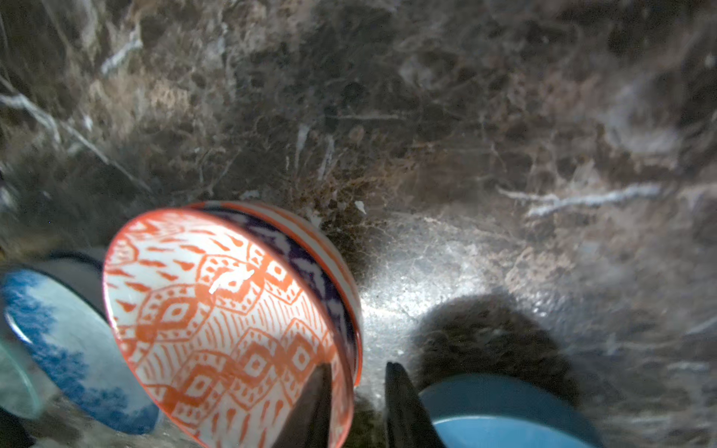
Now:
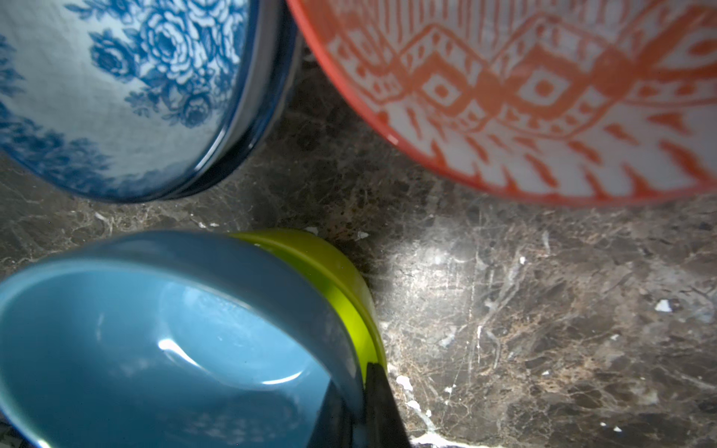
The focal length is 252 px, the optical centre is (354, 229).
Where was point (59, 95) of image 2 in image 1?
[108, 364]
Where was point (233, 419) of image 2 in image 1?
out of view
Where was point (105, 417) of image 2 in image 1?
out of view
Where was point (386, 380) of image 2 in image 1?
moved
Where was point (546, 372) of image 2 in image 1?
out of view
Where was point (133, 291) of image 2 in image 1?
out of view
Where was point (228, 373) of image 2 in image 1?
out of view
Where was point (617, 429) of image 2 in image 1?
out of view
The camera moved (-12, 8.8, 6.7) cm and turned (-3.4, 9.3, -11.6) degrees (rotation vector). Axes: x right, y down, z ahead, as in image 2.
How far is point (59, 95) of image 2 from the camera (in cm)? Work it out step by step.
In image 1: (108, 364)
Lens distortion: small, but non-square pixels can throw off triangulation
Depth by eye ≈ 9.3 cm
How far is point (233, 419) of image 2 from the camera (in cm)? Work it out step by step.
In image 1: out of view, so can't triangulate
Depth by eye ≈ 10.5 cm
